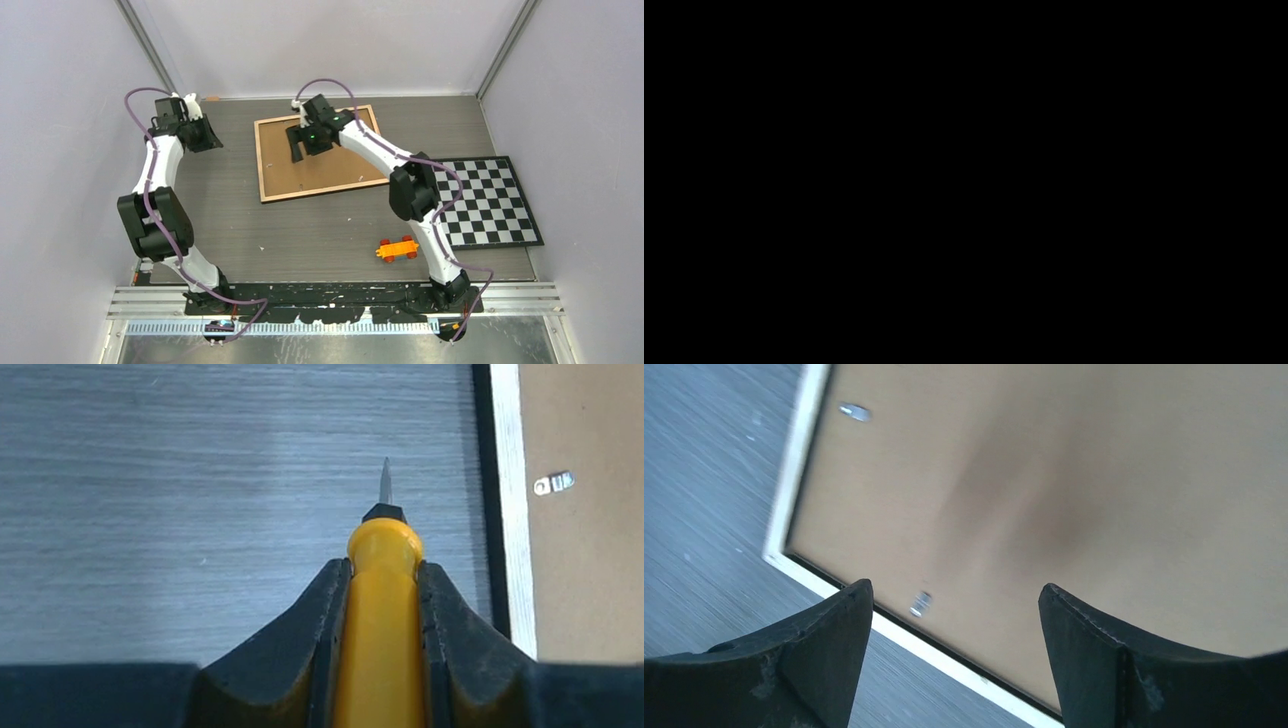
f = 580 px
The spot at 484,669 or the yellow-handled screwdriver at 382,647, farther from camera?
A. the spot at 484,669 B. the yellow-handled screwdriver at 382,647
B.
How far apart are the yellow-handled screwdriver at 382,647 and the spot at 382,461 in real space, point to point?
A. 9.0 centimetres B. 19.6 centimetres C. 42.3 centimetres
B.
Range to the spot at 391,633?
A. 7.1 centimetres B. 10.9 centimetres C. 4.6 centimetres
B.
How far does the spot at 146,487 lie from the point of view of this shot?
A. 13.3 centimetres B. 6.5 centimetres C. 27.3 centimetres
C.
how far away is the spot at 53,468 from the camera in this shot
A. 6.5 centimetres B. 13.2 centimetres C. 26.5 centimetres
C.
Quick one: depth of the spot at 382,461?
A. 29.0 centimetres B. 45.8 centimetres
A.
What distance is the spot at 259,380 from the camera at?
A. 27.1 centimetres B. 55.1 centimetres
A.
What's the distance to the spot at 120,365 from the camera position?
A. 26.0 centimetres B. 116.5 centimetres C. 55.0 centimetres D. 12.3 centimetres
A.
